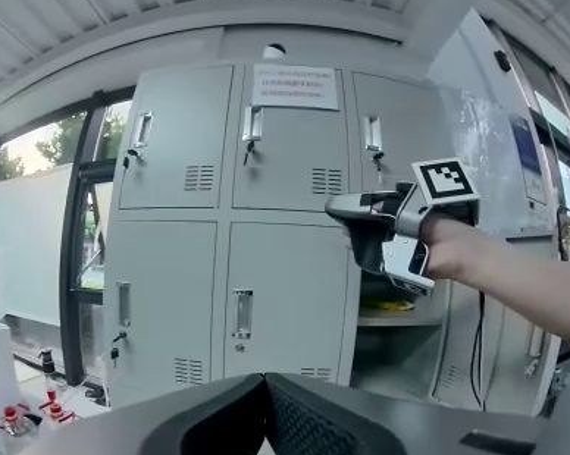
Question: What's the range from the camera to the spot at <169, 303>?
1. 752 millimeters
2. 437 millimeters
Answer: 2

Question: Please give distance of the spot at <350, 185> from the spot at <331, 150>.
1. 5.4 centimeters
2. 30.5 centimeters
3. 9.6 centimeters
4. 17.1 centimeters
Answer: 3

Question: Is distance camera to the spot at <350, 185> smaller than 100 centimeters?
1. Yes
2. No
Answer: 1

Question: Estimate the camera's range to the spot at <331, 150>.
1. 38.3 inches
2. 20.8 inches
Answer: 2

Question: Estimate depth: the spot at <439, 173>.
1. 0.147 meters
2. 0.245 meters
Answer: 2

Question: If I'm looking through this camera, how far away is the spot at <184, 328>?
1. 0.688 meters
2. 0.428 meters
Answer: 2

